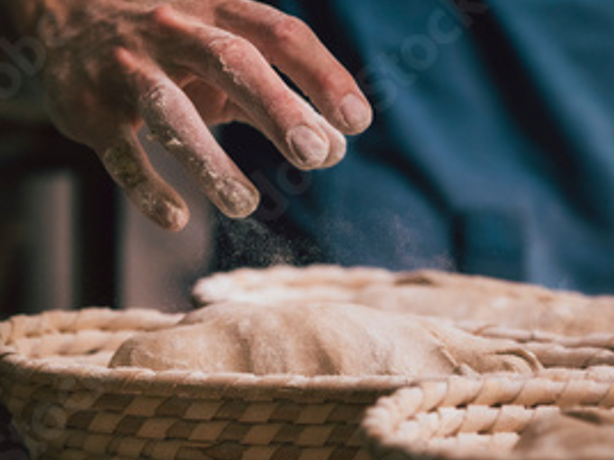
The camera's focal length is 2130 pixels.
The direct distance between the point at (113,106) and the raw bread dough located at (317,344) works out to 0.19 m.
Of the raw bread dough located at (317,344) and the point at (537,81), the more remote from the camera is the point at (537,81).
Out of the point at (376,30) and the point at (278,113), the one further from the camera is the point at (376,30).
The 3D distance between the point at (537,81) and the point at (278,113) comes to 0.55 m.
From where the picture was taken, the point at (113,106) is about 1.14 m away.
